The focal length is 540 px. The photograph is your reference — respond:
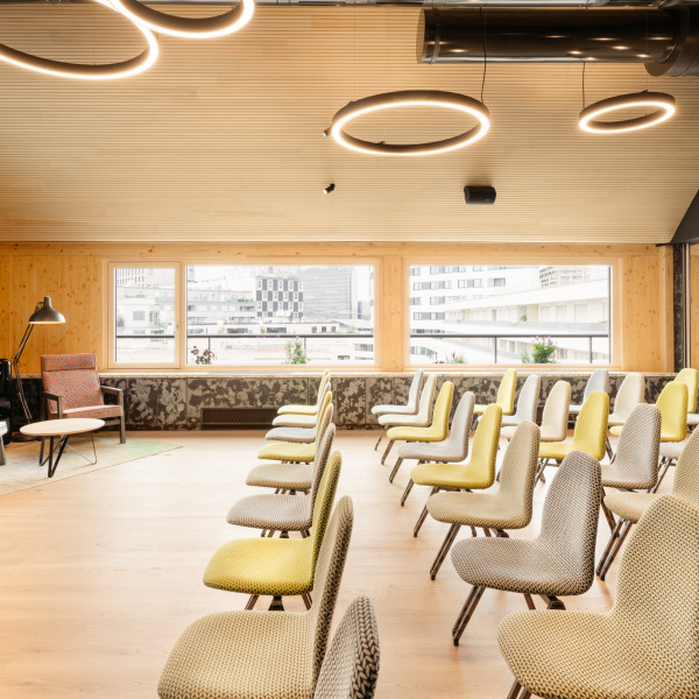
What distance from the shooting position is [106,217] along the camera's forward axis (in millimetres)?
7113

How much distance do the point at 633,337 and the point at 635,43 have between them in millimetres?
4851

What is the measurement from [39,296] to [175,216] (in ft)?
7.76

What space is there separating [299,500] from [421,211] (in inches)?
206

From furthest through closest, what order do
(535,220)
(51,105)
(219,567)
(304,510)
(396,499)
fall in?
(535,220) → (51,105) → (396,499) → (304,510) → (219,567)

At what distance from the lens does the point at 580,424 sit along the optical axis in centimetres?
381

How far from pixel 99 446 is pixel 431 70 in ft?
18.5

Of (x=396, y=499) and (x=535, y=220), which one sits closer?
(x=396, y=499)

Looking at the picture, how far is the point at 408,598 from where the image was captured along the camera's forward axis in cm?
286

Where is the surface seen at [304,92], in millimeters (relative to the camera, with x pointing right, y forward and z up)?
(-447, 5379, 2559)

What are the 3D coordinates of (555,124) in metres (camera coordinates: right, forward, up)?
(2.23, 5.86, 2.45)

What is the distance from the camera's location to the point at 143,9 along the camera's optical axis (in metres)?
2.62

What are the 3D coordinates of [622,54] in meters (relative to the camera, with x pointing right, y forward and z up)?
(2.12, 4.18, 2.29)

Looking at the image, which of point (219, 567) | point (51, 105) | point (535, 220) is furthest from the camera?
point (535, 220)

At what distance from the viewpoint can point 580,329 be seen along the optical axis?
823 cm

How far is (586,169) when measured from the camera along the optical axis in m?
6.51

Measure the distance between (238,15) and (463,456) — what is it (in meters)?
3.04

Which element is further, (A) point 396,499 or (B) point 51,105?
(B) point 51,105

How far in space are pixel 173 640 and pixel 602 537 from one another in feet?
9.24

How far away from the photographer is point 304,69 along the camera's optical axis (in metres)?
5.16

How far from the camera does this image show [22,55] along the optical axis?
11.0 ft

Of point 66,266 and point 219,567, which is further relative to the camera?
point 66,266

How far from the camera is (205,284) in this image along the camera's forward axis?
7.99 meters
